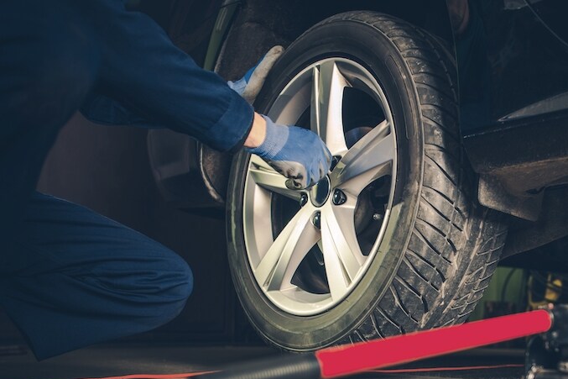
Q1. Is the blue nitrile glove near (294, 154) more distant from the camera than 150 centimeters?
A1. yep

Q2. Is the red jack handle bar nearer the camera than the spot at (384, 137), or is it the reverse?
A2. the red jack handle bar

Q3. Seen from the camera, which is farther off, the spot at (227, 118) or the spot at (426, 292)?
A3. the spot at (426, 292)

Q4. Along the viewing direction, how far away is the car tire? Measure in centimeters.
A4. 200 centimeters

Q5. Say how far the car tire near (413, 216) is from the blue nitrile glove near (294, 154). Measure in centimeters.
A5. 24 centimeters

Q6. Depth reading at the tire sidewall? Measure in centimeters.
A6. 202 centimeters

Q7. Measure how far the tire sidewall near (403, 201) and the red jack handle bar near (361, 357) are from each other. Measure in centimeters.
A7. 59 centimeters

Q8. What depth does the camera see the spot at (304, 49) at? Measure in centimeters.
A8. 226 centimeters

